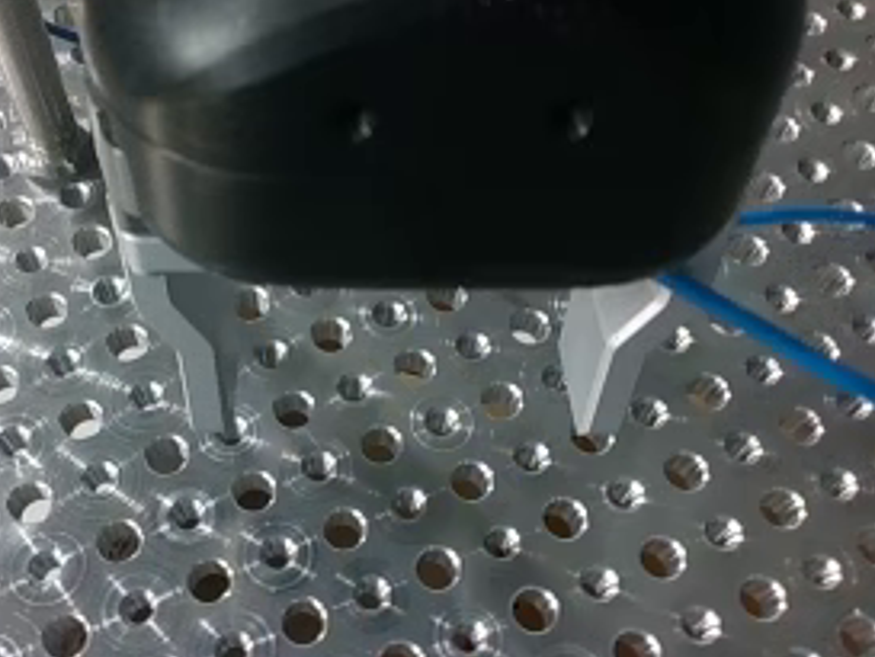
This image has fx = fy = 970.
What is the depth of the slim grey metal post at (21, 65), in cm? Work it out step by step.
True size ≈ 1.1 cm
Edge pixels: (3, 72), (51, 55)
Size in the image = √((51 - 3)² + (72 - 55)²) = 51 px
Distance from the camera = focal length × true size / size in the image = 970 × 1.1 / 51 = 20.9 cm
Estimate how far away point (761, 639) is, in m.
0.188
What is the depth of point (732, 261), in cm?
22.8
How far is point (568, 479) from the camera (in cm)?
20.2
